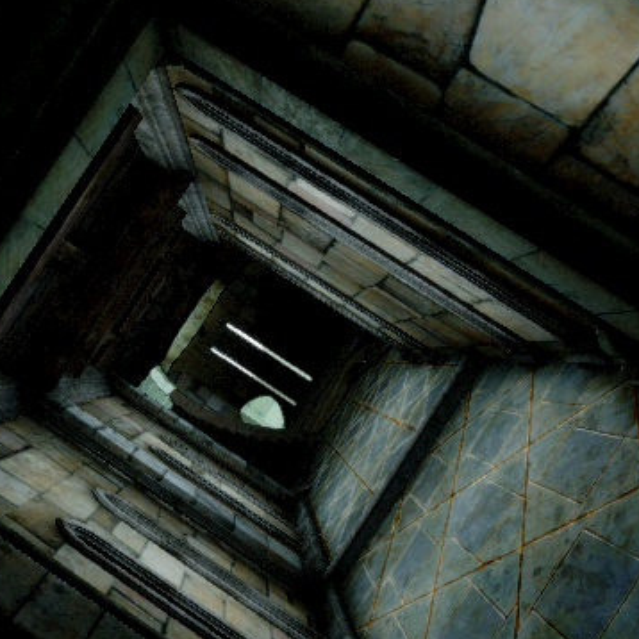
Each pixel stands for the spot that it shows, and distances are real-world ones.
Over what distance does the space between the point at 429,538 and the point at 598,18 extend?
4013mm

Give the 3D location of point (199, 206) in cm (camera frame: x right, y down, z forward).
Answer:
(-174, -159, 792)

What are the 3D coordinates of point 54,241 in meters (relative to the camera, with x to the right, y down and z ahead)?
(-2.28, -0.66, 4.59)

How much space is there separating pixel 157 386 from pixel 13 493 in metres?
10.8

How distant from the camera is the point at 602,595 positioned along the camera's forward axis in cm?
313

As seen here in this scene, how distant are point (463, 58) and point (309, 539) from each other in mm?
6512

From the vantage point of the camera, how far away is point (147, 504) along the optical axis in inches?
217

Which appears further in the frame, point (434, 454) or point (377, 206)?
point (434, 454)

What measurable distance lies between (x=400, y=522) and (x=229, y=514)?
187cm

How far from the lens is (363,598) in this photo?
18.1 ft

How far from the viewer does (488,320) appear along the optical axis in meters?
5.20

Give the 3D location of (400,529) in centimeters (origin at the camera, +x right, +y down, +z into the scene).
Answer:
(75, 208, 578)

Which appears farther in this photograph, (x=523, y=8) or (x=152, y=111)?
(x=152, y=111)

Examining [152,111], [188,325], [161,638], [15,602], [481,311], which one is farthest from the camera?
[188,325]

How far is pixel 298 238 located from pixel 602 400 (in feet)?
11.3

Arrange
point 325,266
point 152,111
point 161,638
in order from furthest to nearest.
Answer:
1. point 325,266
2. point 152,111
3. point 161,638

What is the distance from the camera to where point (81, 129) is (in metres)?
2.97

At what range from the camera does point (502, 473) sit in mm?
4761

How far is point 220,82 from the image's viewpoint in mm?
3578

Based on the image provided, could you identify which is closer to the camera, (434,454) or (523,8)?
(523,8)

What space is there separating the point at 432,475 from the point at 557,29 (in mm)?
4220

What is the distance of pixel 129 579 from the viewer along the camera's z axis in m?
3.81

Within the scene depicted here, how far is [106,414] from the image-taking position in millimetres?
7680
